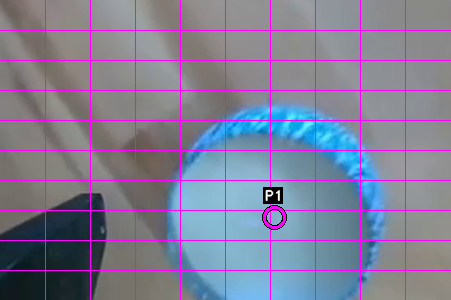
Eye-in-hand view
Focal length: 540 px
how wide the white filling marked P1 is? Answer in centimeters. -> 5.6 centimeters
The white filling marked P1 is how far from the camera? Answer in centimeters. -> 15.6 centimeters
